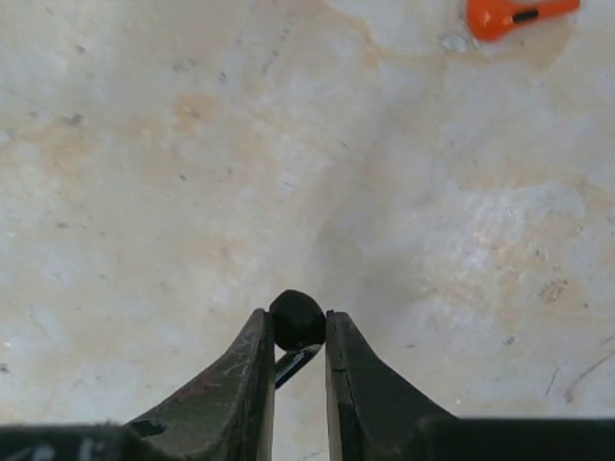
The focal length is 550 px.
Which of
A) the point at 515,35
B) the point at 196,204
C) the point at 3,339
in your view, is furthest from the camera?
the point at 3,339

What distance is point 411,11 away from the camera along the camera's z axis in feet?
0.555

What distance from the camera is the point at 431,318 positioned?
0.189 meters

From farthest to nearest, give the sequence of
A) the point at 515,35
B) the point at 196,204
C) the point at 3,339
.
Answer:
the point at 3,339
the point at 196,204
the point at 515,35

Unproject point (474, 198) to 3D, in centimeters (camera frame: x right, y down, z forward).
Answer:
(5.5, -1.0, 17.9)

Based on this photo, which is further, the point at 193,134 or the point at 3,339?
the point at 3,339

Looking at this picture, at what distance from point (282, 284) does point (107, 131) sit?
0.079m

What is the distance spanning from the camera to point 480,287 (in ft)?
0.607

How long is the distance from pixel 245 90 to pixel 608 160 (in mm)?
118

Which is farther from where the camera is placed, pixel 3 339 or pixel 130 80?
pixel 3 339

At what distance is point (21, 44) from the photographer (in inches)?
7.28

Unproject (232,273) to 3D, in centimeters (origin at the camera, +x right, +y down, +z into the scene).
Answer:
(-2.6, 1.5, 19.4)

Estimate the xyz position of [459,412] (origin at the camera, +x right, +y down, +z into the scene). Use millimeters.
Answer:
(55, 66, 196)

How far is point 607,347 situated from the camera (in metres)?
0.184

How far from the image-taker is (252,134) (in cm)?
18.3

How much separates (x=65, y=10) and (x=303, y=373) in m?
0.146

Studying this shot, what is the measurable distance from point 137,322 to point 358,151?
0.101m

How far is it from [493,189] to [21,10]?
0.164 metres

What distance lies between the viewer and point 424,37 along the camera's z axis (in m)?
0.170

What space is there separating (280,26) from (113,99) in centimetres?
6.1

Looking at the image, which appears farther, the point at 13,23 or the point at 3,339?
the point at 3,339

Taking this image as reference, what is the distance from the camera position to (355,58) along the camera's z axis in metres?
0.174

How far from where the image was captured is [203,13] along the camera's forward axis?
6.94 inches
